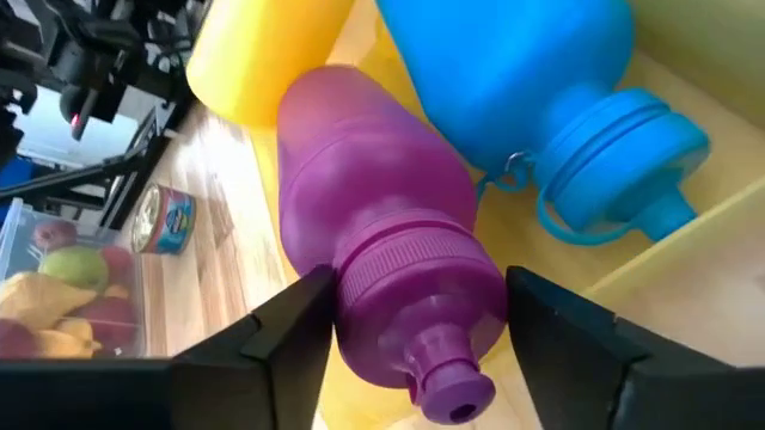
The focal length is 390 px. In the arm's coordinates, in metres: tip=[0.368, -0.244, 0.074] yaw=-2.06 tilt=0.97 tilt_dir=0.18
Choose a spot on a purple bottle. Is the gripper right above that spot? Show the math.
Purple bottle: pixel (389, 258)
Going straight down, the gripper lands at: (420, 283)
Offset right in the image ≈ 0.007 m (measured in the arm's xy plane; from this camera angle, the point appears left of the landing spot)
Offset up in the image ≈ 0.002 m
Image right, in the arm's axes = (cos(yaw), sin(yaw)) = (cos(-2.06), sin(-2.06)) = (-0.470, -0.883)
Image up, in the arm's axes = (-sin(yaw), cos(yaw)) = (0.883, -0.470)
Move = offset right * image right + offset up * image up = 0.007 * (-0.470, -0.883) + 0.002 * (0.883, -0.470) = (-0.002, -0.007) m
New position = tip + move = (0.368, -0.244) + (-0.002, -0.007) = (0.366, -0.251) m
Length of the move = sqrt((-0.002)^2 + (-0.007)^2) = 0.007 m
Lined up (within 0.02 m)? 0.007 < 0.02, so yes
